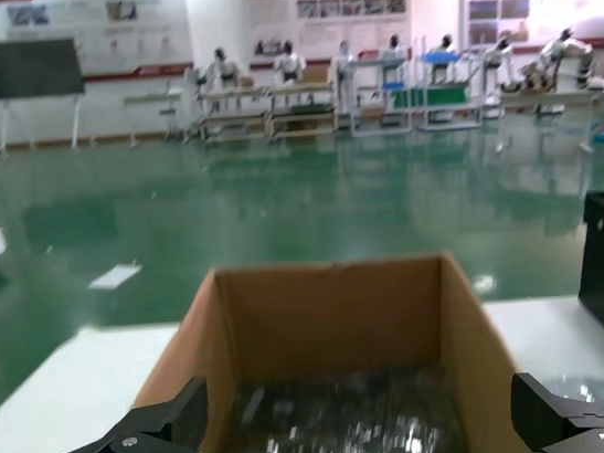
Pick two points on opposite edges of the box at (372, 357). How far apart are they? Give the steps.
True size: about 25.3 cm
Endpoints: (168, 346), (514, 365)
Size in pixels = sqrt((514 - 168)^2 + (365 - 346)^2) = 347 px
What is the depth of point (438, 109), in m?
6.363
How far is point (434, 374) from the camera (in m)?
0.464
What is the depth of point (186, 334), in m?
0.354
